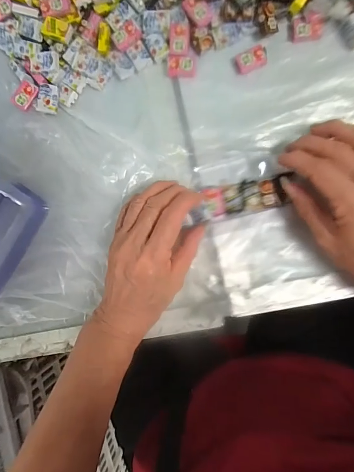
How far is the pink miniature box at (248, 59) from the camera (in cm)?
30.7
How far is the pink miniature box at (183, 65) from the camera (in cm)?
31.5
